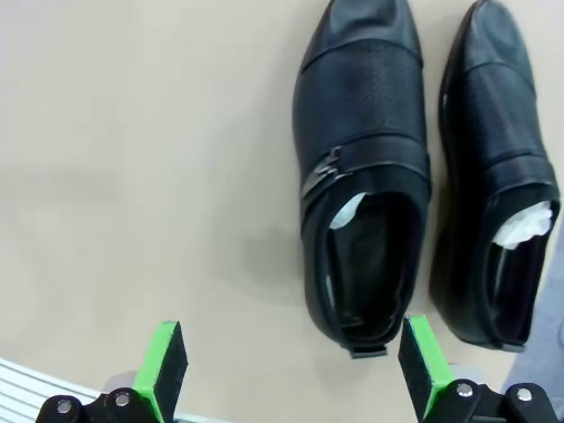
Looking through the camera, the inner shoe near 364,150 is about two hundred thirty-one millimetres away.
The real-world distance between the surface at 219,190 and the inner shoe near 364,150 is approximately one hundred thirty millimetres.
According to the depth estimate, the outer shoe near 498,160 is two hundred forty-eight millimetres from the camera.
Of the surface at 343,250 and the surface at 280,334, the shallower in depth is the surface at 343,250.
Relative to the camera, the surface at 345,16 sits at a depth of two hundred sixty-six millimetres.
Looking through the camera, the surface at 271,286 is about three hundred thirty millimetres away.
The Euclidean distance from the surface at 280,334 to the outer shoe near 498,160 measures two hundred twenty-three millimetres.
